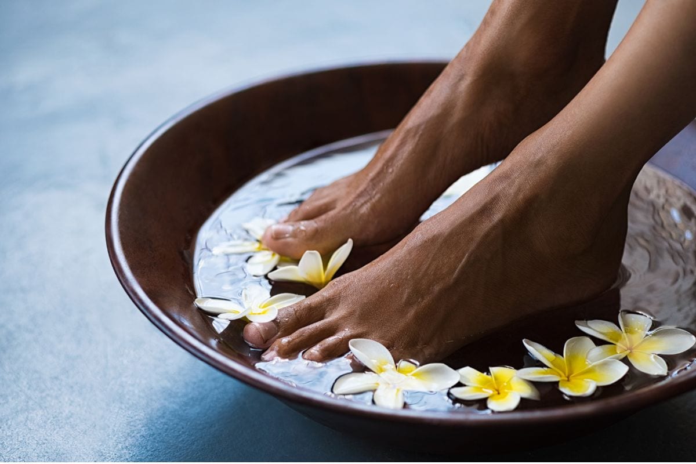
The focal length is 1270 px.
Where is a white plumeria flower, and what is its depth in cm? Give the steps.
Pixel: (392, 376)
Endpoints: (339, 377), (457, 381)
Apparent size = sqrt((457 - 339)**2 + (381 - 377)**2) = 118 px
Physical size ~ 6.5 cm
Distance from the camera = focal length * physical size / apparent size = 1270 * 6.5 / 118 = 70.0 cm
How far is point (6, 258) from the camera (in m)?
0.937
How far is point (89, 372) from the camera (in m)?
0.822
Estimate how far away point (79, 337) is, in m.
0.856
